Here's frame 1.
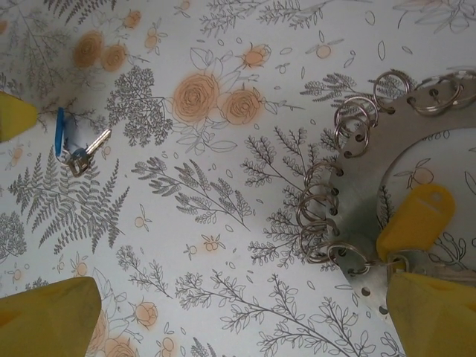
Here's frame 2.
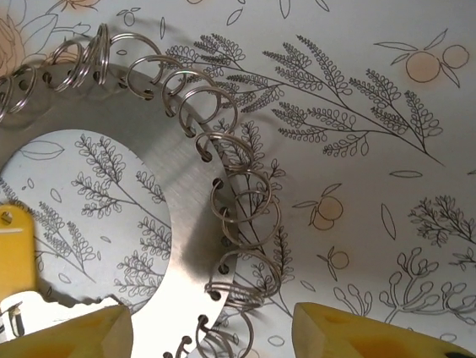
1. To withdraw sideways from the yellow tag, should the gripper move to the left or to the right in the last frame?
right
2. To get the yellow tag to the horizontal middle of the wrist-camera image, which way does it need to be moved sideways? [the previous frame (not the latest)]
left
